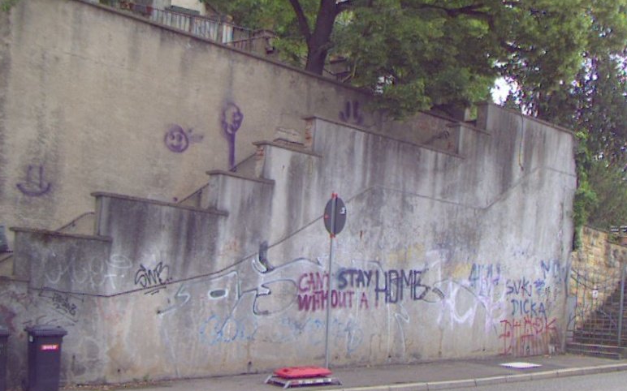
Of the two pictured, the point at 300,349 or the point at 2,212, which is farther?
the point at 300,349

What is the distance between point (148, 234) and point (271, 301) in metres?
2.69

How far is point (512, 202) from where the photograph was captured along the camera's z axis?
61.7 feet

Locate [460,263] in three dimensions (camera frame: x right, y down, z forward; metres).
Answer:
(3.16, 1.42, 17.52)

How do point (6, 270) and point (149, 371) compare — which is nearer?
point (6, 270)

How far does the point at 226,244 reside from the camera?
13.3m

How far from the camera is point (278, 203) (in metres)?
14.2

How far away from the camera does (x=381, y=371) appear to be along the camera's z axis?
13935 millimetres

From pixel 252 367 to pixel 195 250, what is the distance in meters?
2.16

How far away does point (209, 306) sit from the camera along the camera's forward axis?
42.6ft

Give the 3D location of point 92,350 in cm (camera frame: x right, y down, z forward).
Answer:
(-331, 223, 1160)

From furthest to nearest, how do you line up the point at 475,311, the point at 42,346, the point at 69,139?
the point at 475,311, the point at 69,139, the point at 42,346

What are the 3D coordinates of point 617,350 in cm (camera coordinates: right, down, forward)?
(755, 373, 2023)

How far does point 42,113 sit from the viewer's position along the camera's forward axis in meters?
13.3

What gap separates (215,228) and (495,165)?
25.7ft

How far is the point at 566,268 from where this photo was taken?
75.5 ft

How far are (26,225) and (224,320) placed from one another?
367 cm

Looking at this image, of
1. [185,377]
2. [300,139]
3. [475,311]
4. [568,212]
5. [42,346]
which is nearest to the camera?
[42,346]

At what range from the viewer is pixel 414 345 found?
53.7 ft

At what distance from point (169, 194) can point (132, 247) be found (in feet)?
8.87

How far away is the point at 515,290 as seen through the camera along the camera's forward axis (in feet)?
61.8

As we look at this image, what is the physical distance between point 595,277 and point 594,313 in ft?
5.04

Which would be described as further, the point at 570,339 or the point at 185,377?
the point at 570,339
